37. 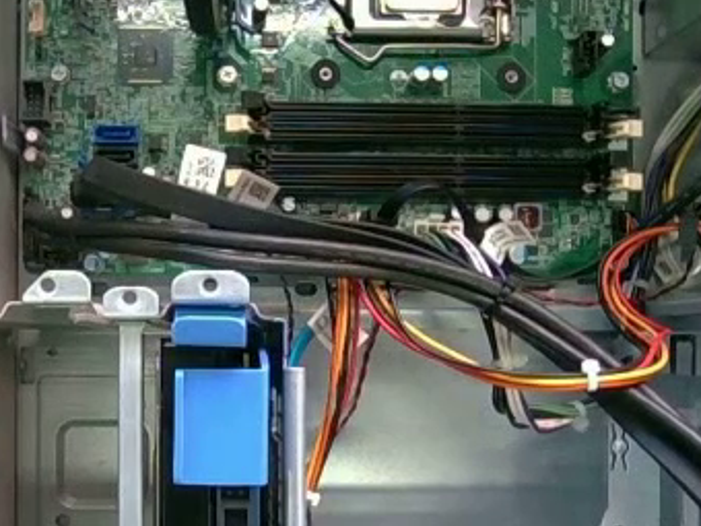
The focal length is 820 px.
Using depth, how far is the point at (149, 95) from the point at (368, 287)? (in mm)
124
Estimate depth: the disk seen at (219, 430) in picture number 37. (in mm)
178
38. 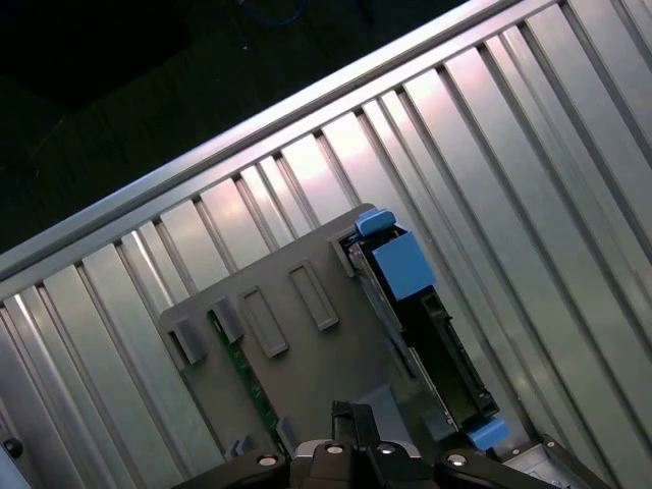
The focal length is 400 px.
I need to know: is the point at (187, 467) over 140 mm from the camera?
Yep
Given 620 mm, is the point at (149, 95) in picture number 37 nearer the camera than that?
Yep
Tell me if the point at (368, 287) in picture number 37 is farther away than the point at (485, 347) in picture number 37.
Nope
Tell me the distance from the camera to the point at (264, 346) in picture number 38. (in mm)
326
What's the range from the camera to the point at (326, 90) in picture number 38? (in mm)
344
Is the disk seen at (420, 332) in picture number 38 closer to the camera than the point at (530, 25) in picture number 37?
Yep
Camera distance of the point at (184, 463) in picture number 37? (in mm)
176
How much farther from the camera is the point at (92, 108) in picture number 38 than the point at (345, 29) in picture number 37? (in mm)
820
